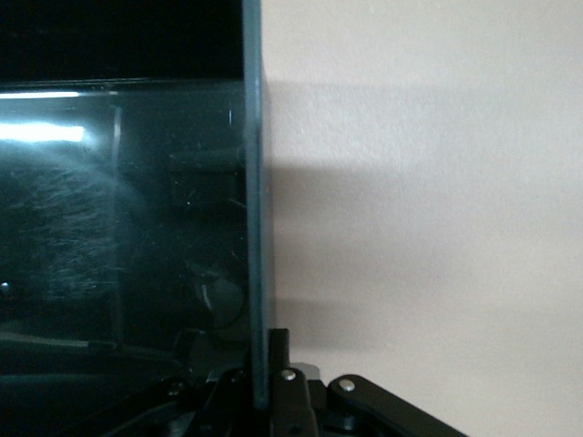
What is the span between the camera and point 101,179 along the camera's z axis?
19.4 cm

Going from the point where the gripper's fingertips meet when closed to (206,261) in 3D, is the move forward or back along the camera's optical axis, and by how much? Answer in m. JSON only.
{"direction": "forward", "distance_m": 0.035}

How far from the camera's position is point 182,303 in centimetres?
20.2

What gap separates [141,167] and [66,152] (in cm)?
4.2

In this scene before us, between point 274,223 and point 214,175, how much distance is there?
4.3 centimetres

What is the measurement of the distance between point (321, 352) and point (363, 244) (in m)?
0.07

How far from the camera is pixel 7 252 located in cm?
20.0

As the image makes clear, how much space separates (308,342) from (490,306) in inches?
4.35

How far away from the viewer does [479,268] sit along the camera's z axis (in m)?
0.20

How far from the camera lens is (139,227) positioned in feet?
0.65

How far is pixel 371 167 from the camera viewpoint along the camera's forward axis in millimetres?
196

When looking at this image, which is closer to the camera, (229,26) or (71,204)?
(229,26)

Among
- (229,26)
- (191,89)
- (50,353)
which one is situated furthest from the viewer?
(50,353)

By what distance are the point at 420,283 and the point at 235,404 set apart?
5.53 inches

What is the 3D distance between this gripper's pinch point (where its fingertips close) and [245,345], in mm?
45

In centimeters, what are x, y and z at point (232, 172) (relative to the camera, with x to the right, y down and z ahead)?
(-3.3, -2.6, 19.2)

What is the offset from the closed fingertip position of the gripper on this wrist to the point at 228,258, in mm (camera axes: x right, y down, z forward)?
(-26, -38, 34)

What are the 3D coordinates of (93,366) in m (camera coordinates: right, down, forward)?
(-0.119, 0.087, 0.207)

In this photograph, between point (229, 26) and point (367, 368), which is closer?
point (229, 26)

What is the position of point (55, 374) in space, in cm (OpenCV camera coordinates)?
(-14.2, 9.2, 20.7)

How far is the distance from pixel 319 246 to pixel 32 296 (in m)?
0.17

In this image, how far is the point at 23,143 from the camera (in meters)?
0.19

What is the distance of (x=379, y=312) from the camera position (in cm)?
20.8

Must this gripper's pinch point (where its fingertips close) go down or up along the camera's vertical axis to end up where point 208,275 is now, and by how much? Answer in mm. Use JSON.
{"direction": "up", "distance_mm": 28}

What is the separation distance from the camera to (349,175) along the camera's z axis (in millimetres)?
197

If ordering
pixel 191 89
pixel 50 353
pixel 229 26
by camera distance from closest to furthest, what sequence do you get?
pixel 229 26 < pixel 191 89 < pixel 50 353
